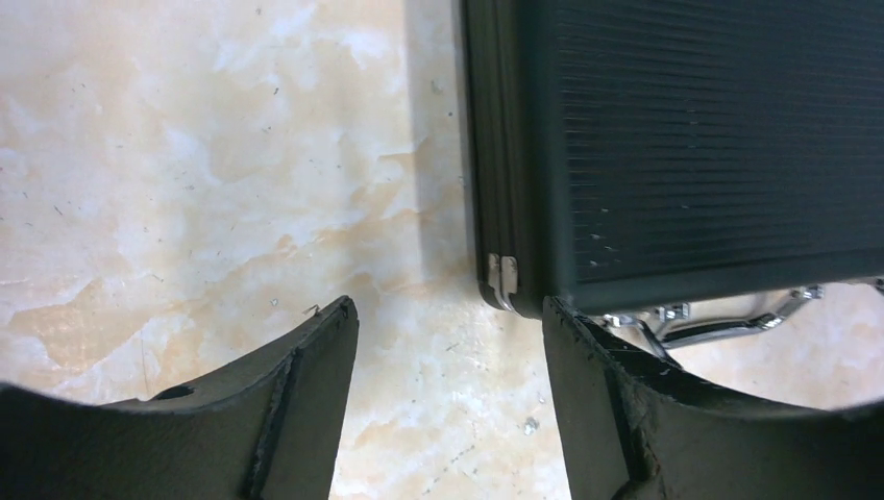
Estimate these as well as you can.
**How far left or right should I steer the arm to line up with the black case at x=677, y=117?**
Right 95 millimetres.

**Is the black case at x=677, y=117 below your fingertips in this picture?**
No.

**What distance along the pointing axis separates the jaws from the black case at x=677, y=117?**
Approx. 81 millimetres.

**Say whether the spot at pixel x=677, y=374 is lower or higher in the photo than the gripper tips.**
Lower.

